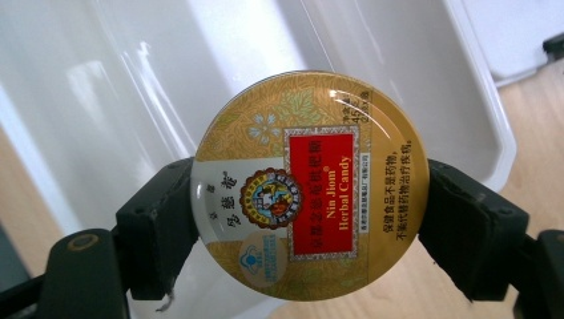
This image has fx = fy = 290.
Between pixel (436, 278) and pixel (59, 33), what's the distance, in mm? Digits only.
374

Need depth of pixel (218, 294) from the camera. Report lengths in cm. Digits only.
24

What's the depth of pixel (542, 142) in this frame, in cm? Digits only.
26

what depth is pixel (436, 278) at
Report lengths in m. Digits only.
0.26

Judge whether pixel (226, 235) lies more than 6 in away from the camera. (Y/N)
N.

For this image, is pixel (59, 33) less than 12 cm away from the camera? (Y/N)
N.

